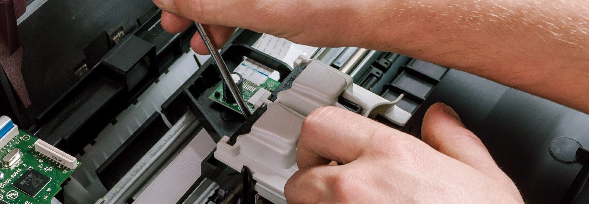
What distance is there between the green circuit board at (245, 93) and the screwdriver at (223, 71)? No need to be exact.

5 centimetres

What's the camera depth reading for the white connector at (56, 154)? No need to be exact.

41 centimetres

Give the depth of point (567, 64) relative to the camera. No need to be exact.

36 centimetres

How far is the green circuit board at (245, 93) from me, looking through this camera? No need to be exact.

46 centimetres

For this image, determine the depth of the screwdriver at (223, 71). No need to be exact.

41 centimetres

